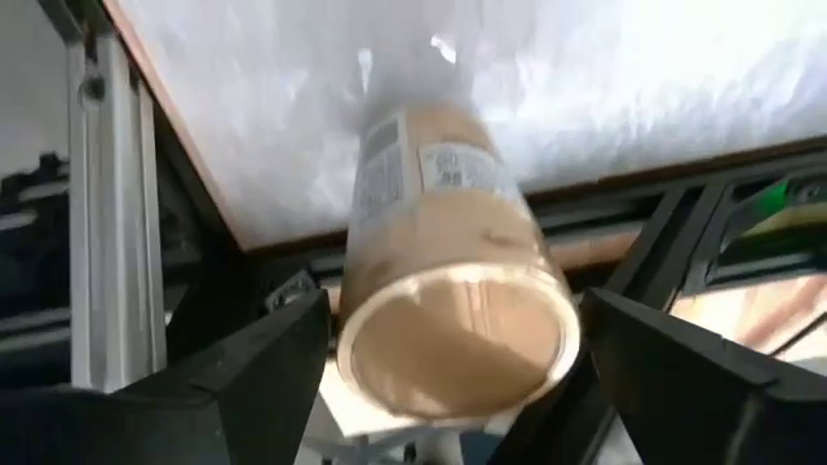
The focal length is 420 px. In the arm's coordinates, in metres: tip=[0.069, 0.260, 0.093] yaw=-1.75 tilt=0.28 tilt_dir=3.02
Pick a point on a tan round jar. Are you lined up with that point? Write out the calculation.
Tan round jar: at (446, 273)
Going straight down, the gripper lands at: (457, 304)
Error right in the image ≈ -0.005 m
Error up in the image ≈ 0.021 m
Image right, in the arm's axes = (cos(yaw), sin(yaw)) = (cos(-1.75), sin(-1.75)) = (-0.178, -0.984)
Image up, in the arm's axes = (-sin(yaw), cos(yaw)) = (0.984, -0.178)
Move = error right * image right + error up * image up = -0.005 * (-0.178, -0.984) + 0.021 * (0.984, -0.178) = (0.022, 0.001) m
Goal = tip + move = (0.069, 0.260) + (0.022, 0.001) = (0.091, 0.261) m
Length of the move = sqrt(0.022^2 + 0.001^2) = 0.022 m
Lined up (within 0.02 m)? 0.022 >= 0.02, so no
